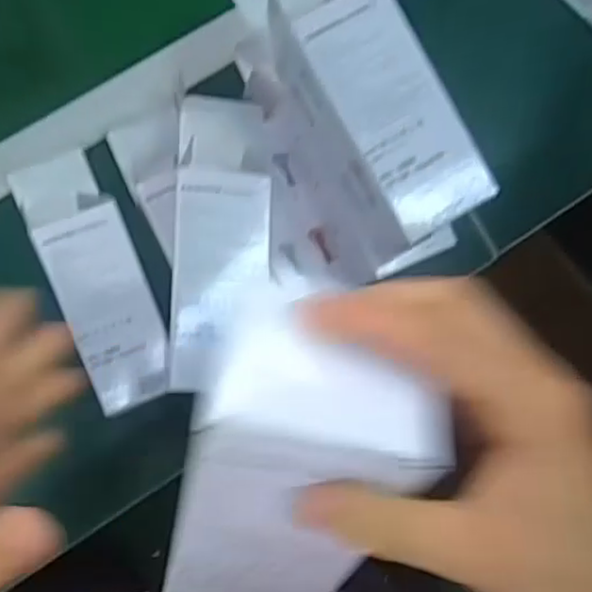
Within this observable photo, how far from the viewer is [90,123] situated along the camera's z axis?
2.059ft

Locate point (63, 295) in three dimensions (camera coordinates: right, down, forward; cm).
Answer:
(-19.1, 0.2, 54.5)

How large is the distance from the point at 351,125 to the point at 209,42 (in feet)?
0.84

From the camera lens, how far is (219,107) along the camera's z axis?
1.902 feet

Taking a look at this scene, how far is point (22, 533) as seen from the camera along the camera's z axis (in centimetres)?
20.5

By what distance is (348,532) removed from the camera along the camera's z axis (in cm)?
20.9

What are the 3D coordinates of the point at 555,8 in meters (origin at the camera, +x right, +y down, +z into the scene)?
(0.252, -0.275, 0.729)

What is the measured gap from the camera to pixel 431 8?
2.563 ft

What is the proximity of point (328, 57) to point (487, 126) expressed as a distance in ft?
1.22

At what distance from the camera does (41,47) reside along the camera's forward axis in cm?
81.5

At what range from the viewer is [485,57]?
0.77m

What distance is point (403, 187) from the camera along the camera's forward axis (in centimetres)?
46.3

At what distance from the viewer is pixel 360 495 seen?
21.2 cm

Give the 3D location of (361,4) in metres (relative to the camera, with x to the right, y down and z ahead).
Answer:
(0.040, -0.183, 0.468)
